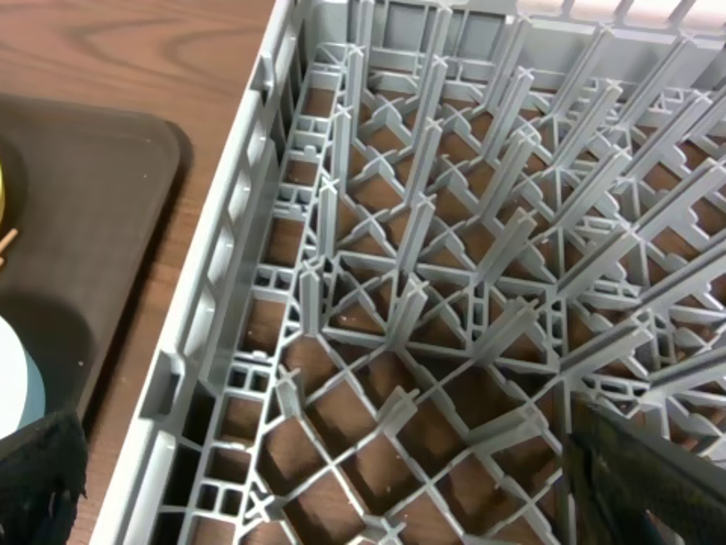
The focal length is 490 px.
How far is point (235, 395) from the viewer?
0.941ft

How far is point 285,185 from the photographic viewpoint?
1.164 feet

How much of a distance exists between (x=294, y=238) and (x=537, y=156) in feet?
0.660

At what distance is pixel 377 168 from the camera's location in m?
0.371

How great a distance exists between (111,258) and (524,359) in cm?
28.6

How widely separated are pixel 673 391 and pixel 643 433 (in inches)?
10.59

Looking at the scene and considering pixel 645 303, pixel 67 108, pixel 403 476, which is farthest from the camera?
pixel 67 108

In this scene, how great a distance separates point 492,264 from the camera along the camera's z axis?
316 millimetres

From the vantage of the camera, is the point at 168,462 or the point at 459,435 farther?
the point at 459,435

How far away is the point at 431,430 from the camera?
0.299m

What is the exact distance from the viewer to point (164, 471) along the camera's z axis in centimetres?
22.1

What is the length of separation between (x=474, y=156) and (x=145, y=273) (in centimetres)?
26.0

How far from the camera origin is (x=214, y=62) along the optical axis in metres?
0.426

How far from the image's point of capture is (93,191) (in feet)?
1.165

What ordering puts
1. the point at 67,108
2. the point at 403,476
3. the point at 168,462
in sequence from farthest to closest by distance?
1. the point at 67,108
2. the point at 403,476
3. the point at 168,462

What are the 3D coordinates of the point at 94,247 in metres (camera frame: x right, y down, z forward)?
(-0.192, -0.018, 0.334)

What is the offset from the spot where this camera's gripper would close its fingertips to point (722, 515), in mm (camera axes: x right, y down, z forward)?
(50, -6, -34)

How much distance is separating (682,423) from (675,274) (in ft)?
0.289

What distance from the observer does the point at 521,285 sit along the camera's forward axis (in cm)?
33.5

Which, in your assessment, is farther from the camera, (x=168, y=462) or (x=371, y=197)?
(x=371, y=197)

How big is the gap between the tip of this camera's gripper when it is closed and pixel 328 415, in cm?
20.9

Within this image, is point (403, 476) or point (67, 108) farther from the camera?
point (67, 108)

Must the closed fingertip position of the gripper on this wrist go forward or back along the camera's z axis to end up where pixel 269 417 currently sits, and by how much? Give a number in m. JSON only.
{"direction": "forward", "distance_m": 0.191}

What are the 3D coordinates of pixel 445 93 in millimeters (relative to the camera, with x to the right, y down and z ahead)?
(68, -150, 417)

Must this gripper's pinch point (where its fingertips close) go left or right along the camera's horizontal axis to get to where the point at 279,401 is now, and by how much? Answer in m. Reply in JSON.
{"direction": "left", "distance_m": 0.040}

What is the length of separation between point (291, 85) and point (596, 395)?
293mm

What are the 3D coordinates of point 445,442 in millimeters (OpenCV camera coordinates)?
(48, 101, 297)
